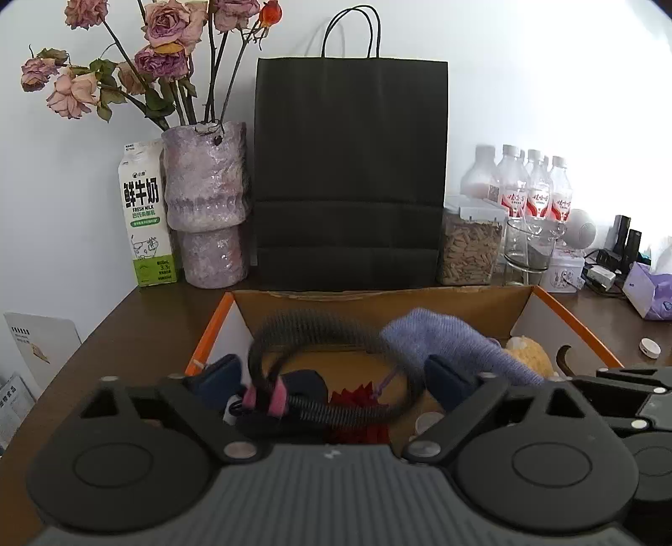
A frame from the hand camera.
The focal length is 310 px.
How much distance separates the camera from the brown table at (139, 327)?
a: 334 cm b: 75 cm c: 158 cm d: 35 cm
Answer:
d: 35 cm
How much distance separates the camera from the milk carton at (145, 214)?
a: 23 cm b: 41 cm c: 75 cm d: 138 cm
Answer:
b: 41 cm
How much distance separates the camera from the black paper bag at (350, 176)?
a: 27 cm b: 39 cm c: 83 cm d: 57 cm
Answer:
b: 39 cm
